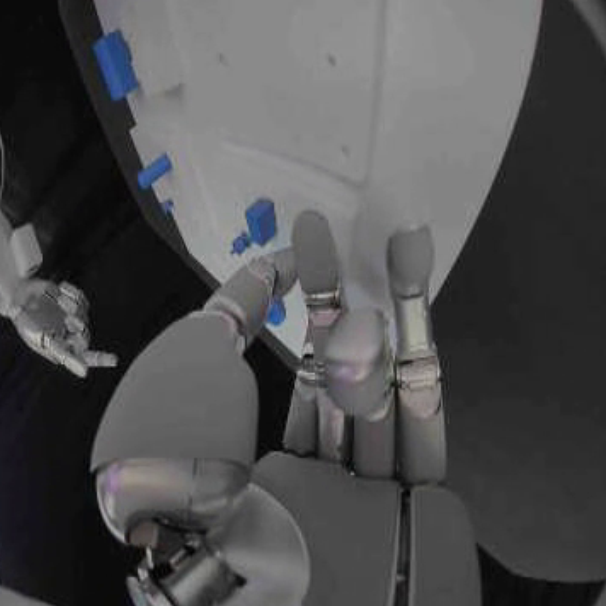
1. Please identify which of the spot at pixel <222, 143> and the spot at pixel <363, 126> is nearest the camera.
Pretty sure it's the spot at pixel <363, 126>.
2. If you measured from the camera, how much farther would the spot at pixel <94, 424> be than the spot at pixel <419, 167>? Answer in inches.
Around 19.8 inches deeper.
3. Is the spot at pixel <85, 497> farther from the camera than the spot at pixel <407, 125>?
Yes.
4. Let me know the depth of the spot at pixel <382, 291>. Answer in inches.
It's 5.0 inches away.
